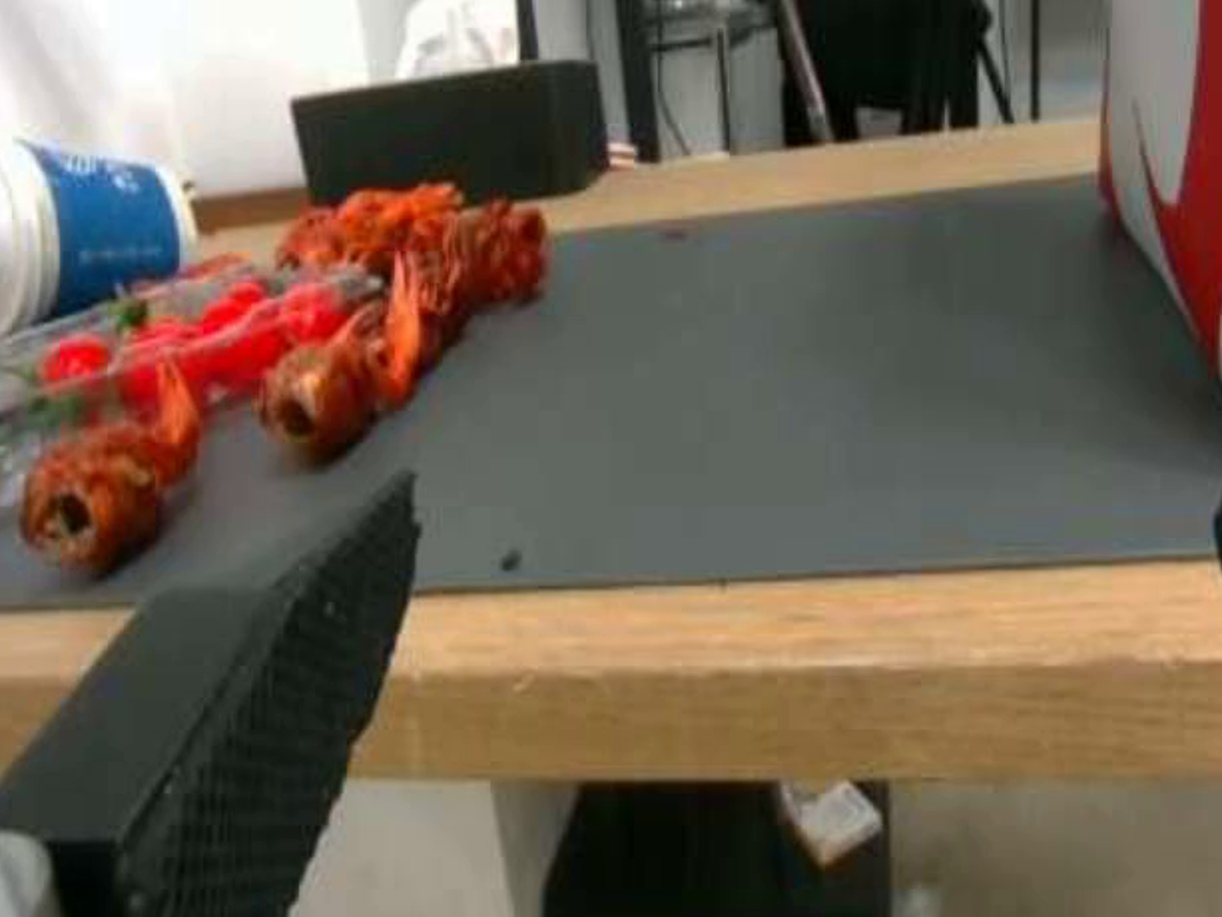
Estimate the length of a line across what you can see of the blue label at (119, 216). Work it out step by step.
Real span: about 7.2 cm
Endpoints: (57, 226), (173, 209)
Span in the image = sqrt((173 - 57)^2 + (226 - 209)^2) = 117 px
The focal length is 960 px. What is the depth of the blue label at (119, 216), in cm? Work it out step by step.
Distance = focal length * real span / span in the image = 960 * 7.2 / 117 = 59.1 cm
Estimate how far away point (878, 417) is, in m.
0.311
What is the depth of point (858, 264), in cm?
47.1
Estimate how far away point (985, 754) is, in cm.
20.4
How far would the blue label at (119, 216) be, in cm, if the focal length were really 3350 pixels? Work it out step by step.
Distance = focal length * real span / span in the image = 3350 * 7.2 / 117 = 206.2 cm
